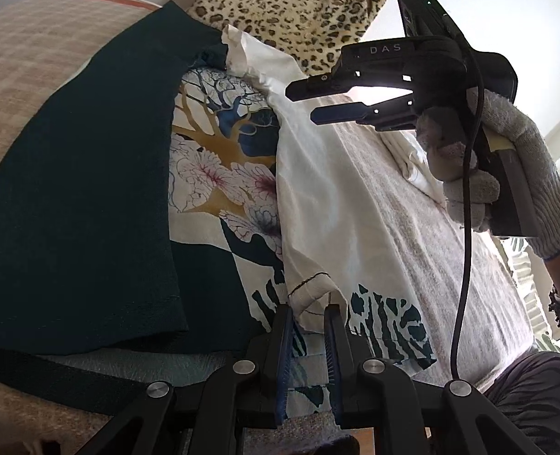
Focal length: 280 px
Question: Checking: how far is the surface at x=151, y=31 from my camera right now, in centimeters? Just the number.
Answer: 25.9

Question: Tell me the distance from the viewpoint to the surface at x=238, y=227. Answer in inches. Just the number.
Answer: 5.9

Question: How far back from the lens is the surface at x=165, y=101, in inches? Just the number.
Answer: 7.0

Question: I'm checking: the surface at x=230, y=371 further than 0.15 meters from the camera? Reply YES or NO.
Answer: NO

